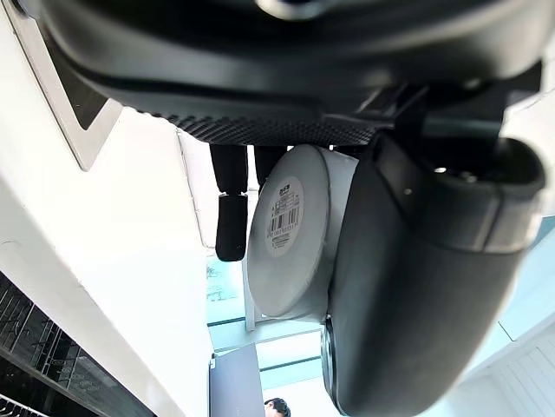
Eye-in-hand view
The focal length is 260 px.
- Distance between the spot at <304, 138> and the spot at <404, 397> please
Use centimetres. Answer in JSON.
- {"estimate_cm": 8.2}
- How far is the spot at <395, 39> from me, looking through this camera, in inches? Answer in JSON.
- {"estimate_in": 1.5}
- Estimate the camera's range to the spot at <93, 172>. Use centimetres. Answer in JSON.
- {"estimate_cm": 23.6}
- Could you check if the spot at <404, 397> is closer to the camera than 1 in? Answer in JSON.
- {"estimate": false}
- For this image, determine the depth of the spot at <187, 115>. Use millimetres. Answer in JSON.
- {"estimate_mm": 61}
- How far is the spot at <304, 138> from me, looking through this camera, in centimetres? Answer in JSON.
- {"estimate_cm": 9.5}
